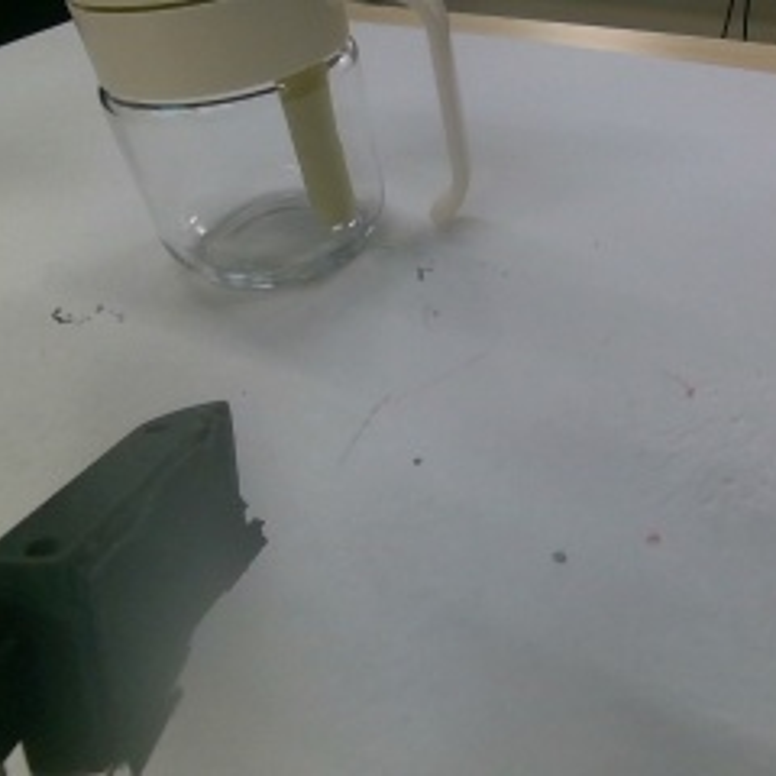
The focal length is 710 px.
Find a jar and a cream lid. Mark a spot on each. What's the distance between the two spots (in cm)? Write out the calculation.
Jar: pixel (244, 160), depth ≈ 21.9 cm
Cream lid: pixel (211, 37), depth ≈ 19.0 cm
Gap across the image ≈ 2.4 cm
Depth gap = 21.9 - 19.0 = 2.9 cm
Total distance = √(gap across the image² + depth gap²) = √(2.4² + 2.9²) = 3.8 cm
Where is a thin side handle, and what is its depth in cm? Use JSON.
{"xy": [451, 101], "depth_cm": 23.7}
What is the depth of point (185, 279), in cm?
26.0
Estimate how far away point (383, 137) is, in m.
0.34
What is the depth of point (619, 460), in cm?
18.0
